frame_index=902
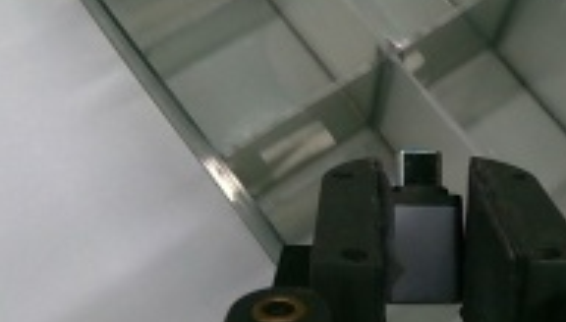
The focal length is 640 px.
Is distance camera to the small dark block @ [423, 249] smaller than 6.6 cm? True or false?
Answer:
false
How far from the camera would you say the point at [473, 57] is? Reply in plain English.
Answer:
Looking through the camera, the point at [473, 57] is about 19.6 cm away.
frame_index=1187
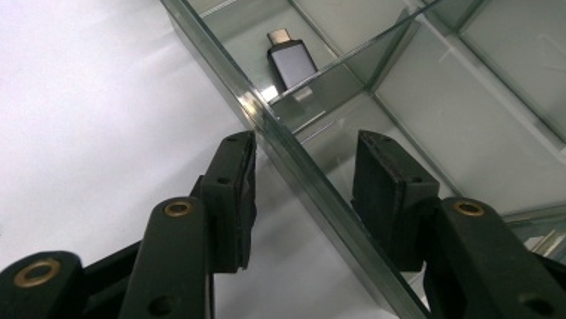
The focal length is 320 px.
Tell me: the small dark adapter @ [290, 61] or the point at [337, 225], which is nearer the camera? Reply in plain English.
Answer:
Between the small dark adapter @ [290, 61] and the point at [337, 225], the one more in the foreground is the point at [337, 225].
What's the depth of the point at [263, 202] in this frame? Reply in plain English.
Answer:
Measured from the camera, the point at [263, 202] is 10.8 cm away.
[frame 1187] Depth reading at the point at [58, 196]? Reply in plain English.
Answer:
The point at [58, 196] sits 10.4 cm from the camera.
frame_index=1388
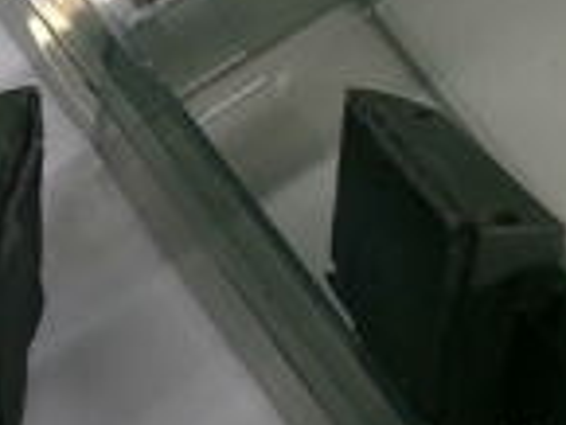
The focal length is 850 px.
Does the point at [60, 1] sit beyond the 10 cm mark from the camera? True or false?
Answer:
false
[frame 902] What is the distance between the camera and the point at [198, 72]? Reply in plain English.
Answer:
Relative to the camera, the point at [198, 72] sits at a depth of 20.0 cm.
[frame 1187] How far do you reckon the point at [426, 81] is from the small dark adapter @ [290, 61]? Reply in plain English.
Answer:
The vector from the point at [426, 81] to the small dark adapter @ [290, 61] has a length of 4.6 cm.
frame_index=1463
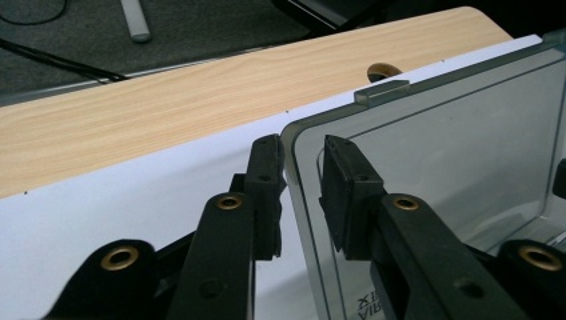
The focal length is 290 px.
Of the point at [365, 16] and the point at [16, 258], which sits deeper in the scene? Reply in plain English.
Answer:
Between the point at [365, 16] and the point at [16, 258], the object deeper in the scene is the point at [365, 16].
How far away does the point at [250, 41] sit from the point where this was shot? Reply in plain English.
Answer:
The camera is separated from the point at [250, 41] by 125.3 cm.
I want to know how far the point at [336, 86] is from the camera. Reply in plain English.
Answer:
Measured from the camera, the point at [336, 86] is 31.3 cm away.
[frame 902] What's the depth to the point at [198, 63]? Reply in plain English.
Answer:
Looking through the camera, the point at [198, 63] is about 20.1 cm away.
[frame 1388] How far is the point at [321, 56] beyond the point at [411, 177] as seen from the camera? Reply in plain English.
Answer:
The front-to-back separation from the point at [411, 177] back to the point at [321, 56] is 5.2 cm.
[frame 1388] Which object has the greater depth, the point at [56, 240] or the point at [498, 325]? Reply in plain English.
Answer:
Between the point at [498, 325] and the point at [56, 240], the one that lies farther from the camera is the point at [56, 240].
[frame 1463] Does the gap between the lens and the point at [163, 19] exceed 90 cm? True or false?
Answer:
true
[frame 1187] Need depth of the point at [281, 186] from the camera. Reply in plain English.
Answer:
Measured from the camera, the point at [281, 186] is 11.0 cm away.
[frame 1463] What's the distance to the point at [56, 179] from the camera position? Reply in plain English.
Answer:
The range from the camera to the point at [56, 179] is 21.8 cm.
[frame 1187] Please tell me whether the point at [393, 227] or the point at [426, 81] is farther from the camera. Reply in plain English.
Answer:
Of the point at [393, 227] and the point at [426, 81], the more remote from the camera is the point at [426, 81].
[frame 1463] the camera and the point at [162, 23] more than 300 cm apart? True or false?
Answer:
false
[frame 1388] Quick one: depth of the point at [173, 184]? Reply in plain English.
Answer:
The z-distance from the camera to the point at [173, 184] is 7.7 cm.
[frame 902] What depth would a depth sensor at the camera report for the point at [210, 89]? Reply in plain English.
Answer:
Relative to the camera, the point at [210, 89] sits at a depth of 19.8 cm.
